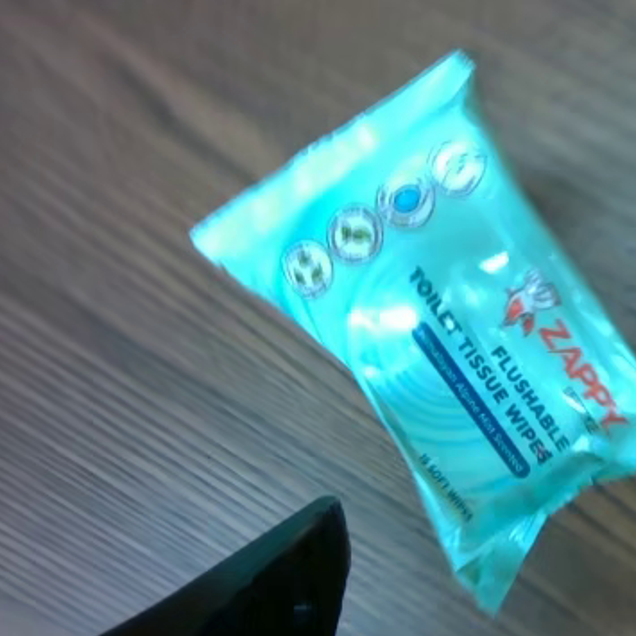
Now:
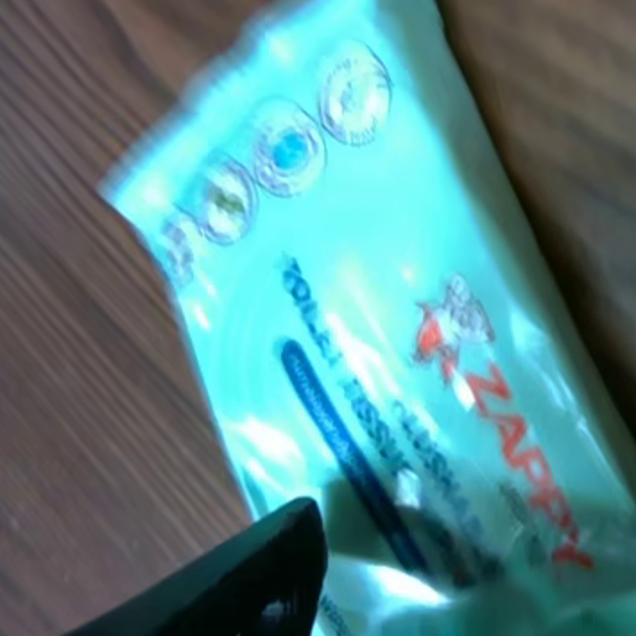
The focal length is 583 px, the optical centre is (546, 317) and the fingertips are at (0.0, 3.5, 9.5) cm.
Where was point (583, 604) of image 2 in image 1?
[624, 444]
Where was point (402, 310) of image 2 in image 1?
[495, 295]
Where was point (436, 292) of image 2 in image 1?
[518, 282]
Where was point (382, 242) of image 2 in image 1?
[481, 254]
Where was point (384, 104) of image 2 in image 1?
[480, 168]
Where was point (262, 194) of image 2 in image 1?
[387, 229]
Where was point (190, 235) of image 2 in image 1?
[318, 257]
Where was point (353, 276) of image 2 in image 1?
[461, 276]
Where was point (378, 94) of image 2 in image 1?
[476, 161]
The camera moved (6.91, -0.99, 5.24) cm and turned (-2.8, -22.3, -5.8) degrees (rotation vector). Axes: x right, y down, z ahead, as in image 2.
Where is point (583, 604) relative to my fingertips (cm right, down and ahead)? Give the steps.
Match in image 1: (624, 444)
Lens distortion: small
Corrected for the turn = (624, 444) rotated by (2.8, 22.3, 5.8) degrees = (864, 450)
Disparity in x = 864 - 583 = 281 px
Pixels from centre = 864 - 546 = 318 px
Depth = (focal length * move right - pixels from centre * move ahead) / disparity = (583 * 6.91 - 318 * 5.24) / 281 = (4028.53 - 1666.32) / 281 = 2362.21 / 281 = 8.4 cm
Right of the camera = (x - centre x) * depth / focal length = (583 - 546) * 8.4 / 583 = 0.5 cm
Down from the camera = (y - centre y) * depth / focal length = (604 - 317) * 8.4 / 583 = 4.1 cm
From the fingertips = (right, down, depth) - fingertips = (0.5, 4.1, 8.4) - (0.0, 3.5, 9.5) = (0.5, 0.6, -1.1) cm
Is that point where the fingertips would close? yes
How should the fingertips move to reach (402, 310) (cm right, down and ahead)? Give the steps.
Match in image 1: (495, 295)
Lens distortion: small
Corrected for the turn = (495, 295) rotated by (2.8, 22.3, 5.8) degrees = (732, 271)
Disparity in x = 732 - 402 = 330 px
Pixels from centre = 732 - 546 = 186 px
Depth = (focal length * move right - pixels from centre * move ahead) / disparity = (583 * 6.91 - 186 * 5.24) / 330 = (4028.53 - 974.64) / 330 = 3053.89 / 330 = 9.3 cm
Right of the camera = (x - centre x) * depth / focal length = (402 - 546) * 9.3 / 583 = -2.3 cm
Down from the camera = (y - centre y) * depth / focal length = (310 - 317) * 9.3 / 583 = -0.1 cm
From the fingertips = (right, down, depth) - fingertips = (-2.3, -0.1, 9.3) - (0.0, 3.5, 9.5) = (-2.3, -3.6, -0.2) cm
Is that point where the fingertips would close? no
